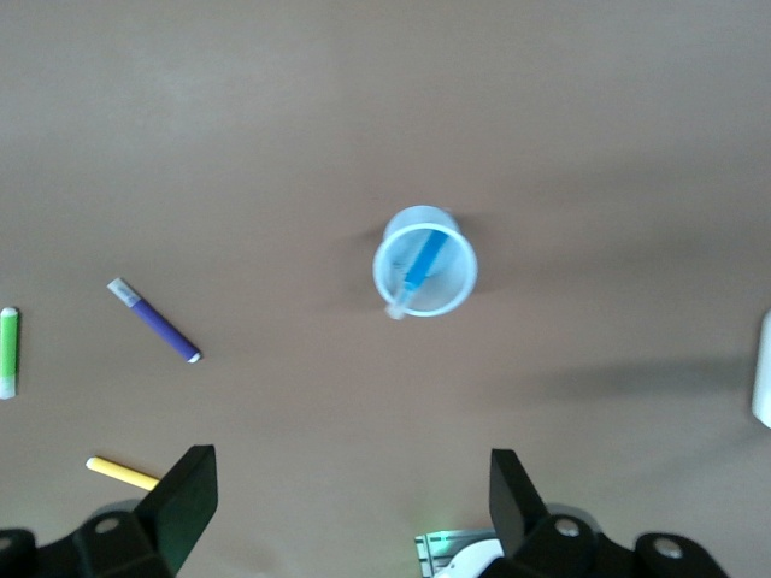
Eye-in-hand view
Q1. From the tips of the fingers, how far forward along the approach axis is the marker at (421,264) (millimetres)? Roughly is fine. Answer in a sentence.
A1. The approach-axis offset between the TCP and the marker at (421,264) is 297 millimetres.

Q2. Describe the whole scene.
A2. A plain greyish-brown surface is seen from above, with a light blue cup holding a blue marker near the middle. Purple, green and yellow markers lie to the left, and white objects are partly visible at the right and bottom edges. Two black gripper fingers reach in from the bottom.

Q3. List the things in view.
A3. cup, markers, partly visible white objects, black gripper fingers, tabletop

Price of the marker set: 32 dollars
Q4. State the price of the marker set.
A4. 32 dollars

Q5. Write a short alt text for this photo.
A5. A robot gripper hovers over a plain surface with scattered markers and a light blue cup holding a blue marker.

